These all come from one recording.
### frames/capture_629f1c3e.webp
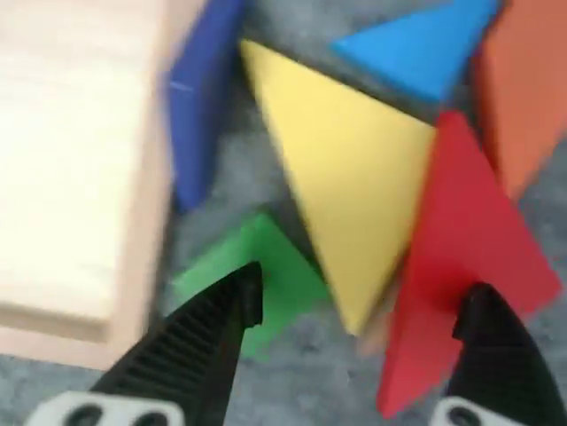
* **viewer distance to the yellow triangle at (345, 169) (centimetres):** 12
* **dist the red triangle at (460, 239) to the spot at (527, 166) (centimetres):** 3
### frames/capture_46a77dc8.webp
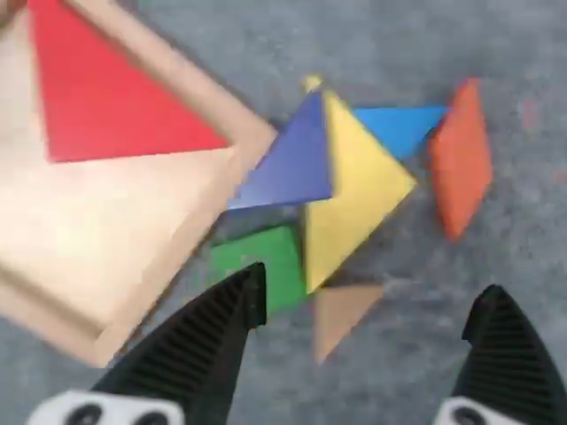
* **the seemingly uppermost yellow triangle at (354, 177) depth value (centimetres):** 18
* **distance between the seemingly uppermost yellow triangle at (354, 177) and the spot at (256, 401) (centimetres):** 11
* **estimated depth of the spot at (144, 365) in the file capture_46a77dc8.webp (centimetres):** 8
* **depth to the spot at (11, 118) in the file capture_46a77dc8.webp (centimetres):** 16
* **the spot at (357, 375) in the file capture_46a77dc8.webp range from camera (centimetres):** 20
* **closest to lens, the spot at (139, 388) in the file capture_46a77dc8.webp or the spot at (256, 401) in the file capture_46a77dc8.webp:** spot at (139, 388) in the file capture_46a77dc8.webp
